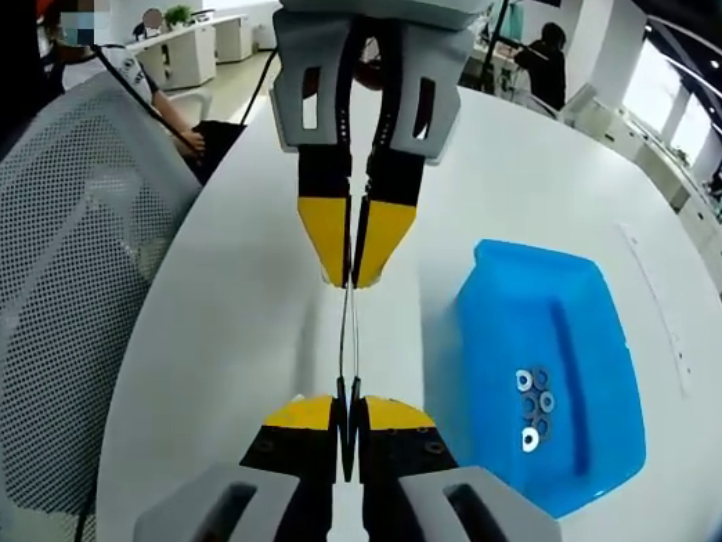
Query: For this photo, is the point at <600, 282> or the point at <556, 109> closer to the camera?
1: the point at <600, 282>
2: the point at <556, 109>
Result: 1
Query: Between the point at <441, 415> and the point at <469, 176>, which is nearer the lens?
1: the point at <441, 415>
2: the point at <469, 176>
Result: 1
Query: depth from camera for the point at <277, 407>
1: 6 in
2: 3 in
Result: 1
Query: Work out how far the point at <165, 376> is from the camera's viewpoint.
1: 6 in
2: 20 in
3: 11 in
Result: 1
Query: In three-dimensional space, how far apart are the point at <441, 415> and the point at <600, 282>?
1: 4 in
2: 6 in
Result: 2
